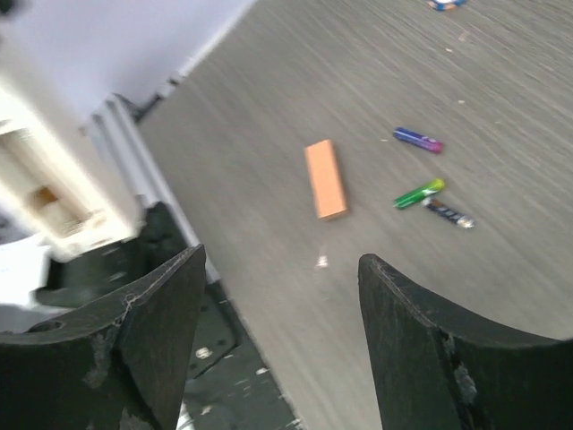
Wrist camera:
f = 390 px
Is it the surface at column 152, row 230 or the surface at column 501, row 71 that's closer to the camera?
(A) the surface at column 152, row 230
(B) the surface at column 501, row 71
Answer:
(B)
Find the distance between the surface at column 413, row 205 and the camera.
(A) 20 centimetres
(B) 7 centimetres
(C) 11 centimetres
(D) 34 centimetres
Answer:
(D)
Judge whether the surface at column 539, row 246 lies more than 20 centimetres away from the camera.
(A) No
(B) Yes
Answer:
(B)
From where this photo was taken, how far away is the surface at column 403, row 77?
(A) 22 centimetres
(B) 37 centimetres
Answer:
(B)
please estimate depth for the surface at column 532, row 156
(A) 30 centimetres
(B) 55 centimetres
Answer:
(A)
The surface at column 379, row 253 — depth?
(A) 21 centimetres
(B) 34 centimetres
Answer:
(B)
Now find how far the surface at column 379, row 253 is from the surface at column 532, row 156.
(A) 3 centimetres
(B) 7 centimetres
(C) 30 centimetres
(D) 14 centimetres
Answer:
(D)
